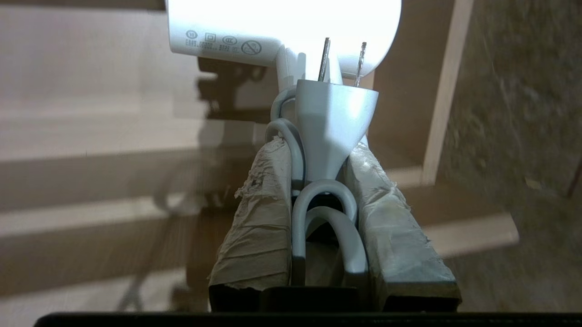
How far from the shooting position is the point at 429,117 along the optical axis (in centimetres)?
45.2

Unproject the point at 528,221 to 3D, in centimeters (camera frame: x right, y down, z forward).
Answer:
(25.6, 6.3, 31.4)

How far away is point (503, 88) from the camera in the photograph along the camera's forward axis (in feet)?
1.08

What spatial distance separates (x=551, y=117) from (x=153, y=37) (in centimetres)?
41.2

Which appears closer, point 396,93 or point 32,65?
point 32,65

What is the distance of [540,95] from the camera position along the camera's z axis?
0.29m

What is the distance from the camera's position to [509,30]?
1.032 feet

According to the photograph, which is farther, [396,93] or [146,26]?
[396,93]

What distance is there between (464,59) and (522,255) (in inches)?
9.74

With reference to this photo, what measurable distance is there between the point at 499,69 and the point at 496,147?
8.9cm

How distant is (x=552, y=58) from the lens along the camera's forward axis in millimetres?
277

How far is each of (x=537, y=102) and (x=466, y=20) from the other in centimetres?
14.4

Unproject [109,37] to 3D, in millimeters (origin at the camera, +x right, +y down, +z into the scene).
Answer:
(-188, -128, 296)

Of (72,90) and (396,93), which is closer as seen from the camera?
(72,90)

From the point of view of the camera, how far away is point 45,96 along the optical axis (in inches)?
11.88

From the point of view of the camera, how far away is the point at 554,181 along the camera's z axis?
285 mm

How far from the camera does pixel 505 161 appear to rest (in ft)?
1.10

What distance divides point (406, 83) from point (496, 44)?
172mm

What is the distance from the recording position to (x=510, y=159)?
0.33m

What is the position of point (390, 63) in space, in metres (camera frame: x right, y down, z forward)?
(0.180, -0.185, 0.540)

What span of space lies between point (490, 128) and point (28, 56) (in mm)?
504
